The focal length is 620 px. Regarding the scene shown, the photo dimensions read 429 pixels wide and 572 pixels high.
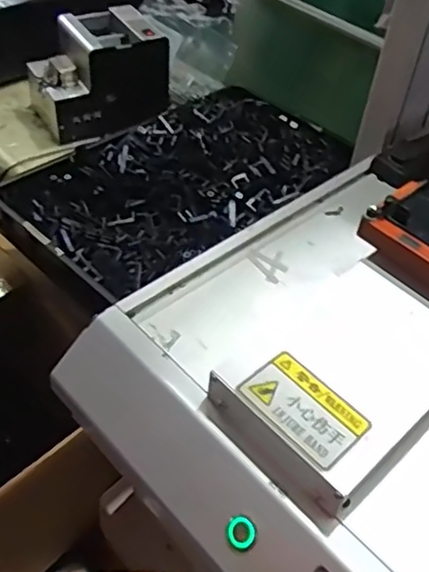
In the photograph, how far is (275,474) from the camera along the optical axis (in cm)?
41.7

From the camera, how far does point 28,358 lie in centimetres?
91.6

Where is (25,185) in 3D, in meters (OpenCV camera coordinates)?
(-0.236, -0.126, 0.775)

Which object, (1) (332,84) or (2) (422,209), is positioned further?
(1) (332,84)

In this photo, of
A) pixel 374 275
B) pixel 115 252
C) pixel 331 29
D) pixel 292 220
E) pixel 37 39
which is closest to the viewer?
pixel 374 275

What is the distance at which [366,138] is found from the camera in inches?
27.37

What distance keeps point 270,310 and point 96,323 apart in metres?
0.141

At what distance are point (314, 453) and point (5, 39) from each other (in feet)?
2.860

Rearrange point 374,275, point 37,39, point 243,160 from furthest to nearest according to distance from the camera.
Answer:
point 37,39 > point 243,160 > point 374,275

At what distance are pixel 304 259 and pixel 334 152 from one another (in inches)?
13.51

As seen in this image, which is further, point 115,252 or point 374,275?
point 115,252

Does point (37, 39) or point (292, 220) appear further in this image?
point (37, 39)

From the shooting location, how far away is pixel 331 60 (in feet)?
5.620

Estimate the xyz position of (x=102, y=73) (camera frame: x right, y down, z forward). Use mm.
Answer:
(-163, -310, 889)

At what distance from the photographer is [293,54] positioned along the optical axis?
1693mm

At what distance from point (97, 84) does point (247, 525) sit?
0.691 metres

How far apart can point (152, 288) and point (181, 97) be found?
571mm

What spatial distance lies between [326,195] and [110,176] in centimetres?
31.5

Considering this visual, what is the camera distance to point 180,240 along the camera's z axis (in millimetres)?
730

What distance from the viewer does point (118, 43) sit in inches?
35.54

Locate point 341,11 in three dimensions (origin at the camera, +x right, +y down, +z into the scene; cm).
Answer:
(39.9, -86.3, 187.5)

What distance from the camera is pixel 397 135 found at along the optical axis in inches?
27.51

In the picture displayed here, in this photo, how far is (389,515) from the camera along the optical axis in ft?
1.356
